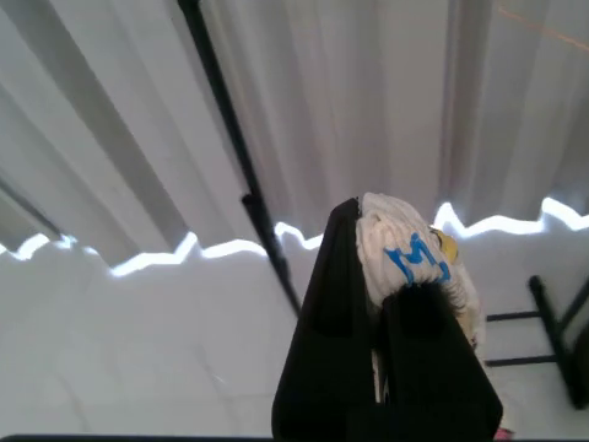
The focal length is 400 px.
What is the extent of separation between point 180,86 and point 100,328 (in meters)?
0.914

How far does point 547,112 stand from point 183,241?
4.323 feet

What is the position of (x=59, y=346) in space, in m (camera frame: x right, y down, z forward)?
(-0.814, 0.439, 1.439)

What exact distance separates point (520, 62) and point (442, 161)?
357 mm

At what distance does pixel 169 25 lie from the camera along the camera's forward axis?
0.938 m

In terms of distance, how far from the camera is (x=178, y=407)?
1.232 meters

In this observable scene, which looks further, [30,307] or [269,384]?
[30,307]

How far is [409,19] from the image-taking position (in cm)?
90.3

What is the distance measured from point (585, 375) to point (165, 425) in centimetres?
118.4

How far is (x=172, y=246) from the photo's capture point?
1.572 meters

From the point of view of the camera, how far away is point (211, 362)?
4.245ft

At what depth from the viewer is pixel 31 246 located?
1.726m

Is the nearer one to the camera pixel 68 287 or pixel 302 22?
pixel 302 22

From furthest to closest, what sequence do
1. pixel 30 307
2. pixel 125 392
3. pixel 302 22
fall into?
pixel 30 307
pixel 125 392
pixel 302 22

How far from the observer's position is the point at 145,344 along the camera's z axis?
1379mm

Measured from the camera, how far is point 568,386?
1.020 m

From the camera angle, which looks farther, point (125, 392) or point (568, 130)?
point (125, 392)

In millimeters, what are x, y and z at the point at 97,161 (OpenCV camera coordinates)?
(-593, -179, 1250)

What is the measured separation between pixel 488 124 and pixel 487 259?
47.9 cm

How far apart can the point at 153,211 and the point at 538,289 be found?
131.4cm

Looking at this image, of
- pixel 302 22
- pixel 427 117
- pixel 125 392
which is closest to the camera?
pixel 302 22

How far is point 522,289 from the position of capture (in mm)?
1230

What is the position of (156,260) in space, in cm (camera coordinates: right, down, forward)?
(-52.7, 15.5, 157.3)
